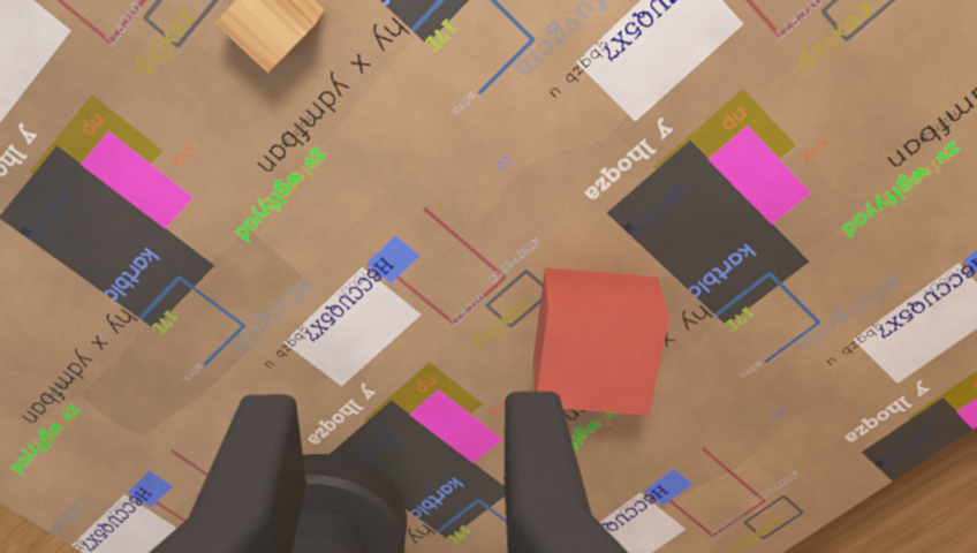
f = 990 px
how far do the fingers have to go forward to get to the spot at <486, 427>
Around 287 mm to go.
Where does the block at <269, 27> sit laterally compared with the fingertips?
66 mm to the left, roughly.
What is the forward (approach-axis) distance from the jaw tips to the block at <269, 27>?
266 mm in the pointing direction.
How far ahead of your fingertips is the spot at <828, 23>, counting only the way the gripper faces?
286 mm ahead.
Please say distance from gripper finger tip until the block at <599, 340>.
The gap is 299 mm.
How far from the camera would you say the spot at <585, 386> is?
448 mm.
